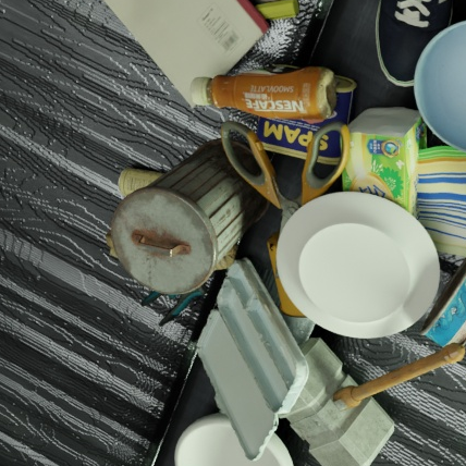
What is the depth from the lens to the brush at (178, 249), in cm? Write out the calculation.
Opposite edges: (106, 243), (235, 258)
Real size across the line of sight ≈ 17.2 cm
Apparent size = √((235 - 106)² + (258 - 243)²) = 130 px
Focal length ≈ 1000 px
Depth = focal length × real size / apparent size = 1000 × 17.2 / 130 = 132.3 cm
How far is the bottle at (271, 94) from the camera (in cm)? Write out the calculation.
Opposite edges: (190, 94), (336, 94)
Real size across the line of sight ≈ 16.5 cm
Apparent size = 336 - 190 = 146 px
Depth = focal length × real size / apparent size = 1000 × 16.5 / 146 = 113.0 cm
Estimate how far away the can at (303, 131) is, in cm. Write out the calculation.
Opposite edges: (265, 70), (357, 86)
Real size across the line of sight ≈ 11.1 cm
Apparent size = √((357 - 265)² + (86 - 70)²) = 93 px
Depth = focal length × real size / apparent size = 1000 × 11.1 / 93 = 119.4 cm
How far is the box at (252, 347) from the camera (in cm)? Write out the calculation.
Opposite edges: (238, 259), (256, 458)
Real size across the line of sight ≈ 25.7 cm
Apparent size = √((256 - 238)² + (458 - 259)²) = 200 px
Depth = focal length × real size / apparent size = 1000 × 25.7 / 200 = 128.5 cm
